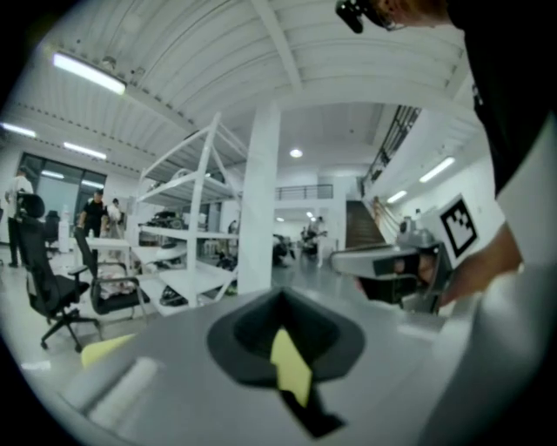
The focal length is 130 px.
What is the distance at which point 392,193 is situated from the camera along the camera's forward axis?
3811mm

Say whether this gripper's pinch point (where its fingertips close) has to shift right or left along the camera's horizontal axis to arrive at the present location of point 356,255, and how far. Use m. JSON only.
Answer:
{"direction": "right", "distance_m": 0.079}

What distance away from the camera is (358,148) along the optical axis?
569.1 centimetres

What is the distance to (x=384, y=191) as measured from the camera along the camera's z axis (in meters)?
3.729

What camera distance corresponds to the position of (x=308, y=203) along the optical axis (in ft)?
23.311

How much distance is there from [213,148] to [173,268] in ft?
3.856

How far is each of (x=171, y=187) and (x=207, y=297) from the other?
134.0cm

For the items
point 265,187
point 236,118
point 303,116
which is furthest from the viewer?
point 303,116

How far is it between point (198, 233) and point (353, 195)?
23.062 feet

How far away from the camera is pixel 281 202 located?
7.595m

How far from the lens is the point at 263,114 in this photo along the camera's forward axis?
1.261 m

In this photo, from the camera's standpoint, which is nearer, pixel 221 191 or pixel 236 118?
pixel 221 191

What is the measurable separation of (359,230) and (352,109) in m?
4.590

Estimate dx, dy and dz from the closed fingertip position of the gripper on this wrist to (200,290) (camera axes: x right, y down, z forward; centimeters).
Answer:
(-59.9, 44.1, 70.2)

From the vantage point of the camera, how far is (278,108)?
1.393 m

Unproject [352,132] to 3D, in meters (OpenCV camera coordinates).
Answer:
(3.309, -4.228, 4.953)

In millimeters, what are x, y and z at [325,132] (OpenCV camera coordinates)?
(2065, -4257, 5267)

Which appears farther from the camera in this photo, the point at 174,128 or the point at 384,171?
the point at 384,171

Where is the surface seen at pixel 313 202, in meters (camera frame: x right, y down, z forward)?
(1.794, -1.141, 7.009)

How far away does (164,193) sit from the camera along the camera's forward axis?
1190 millimetres

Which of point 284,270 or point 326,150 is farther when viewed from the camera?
point 326,150

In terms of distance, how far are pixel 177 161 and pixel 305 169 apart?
704.1 centimetres

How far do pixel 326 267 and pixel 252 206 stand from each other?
265.5 cm

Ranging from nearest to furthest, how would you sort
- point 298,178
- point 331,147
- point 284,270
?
1. point 284,270
2. point 331,147
3. point 298,178

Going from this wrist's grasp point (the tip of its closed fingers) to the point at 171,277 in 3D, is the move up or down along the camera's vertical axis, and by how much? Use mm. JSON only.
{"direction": "down", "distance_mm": 419}

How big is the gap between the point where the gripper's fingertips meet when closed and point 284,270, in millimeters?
2878

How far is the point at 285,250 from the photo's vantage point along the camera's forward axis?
331.8 cm
